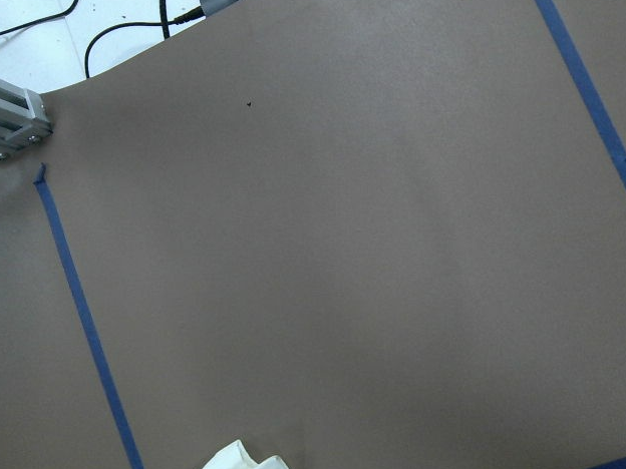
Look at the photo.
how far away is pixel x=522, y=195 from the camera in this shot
12.2 inches
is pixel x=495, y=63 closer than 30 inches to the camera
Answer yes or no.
yes
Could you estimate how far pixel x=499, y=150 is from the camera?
12.4 inches
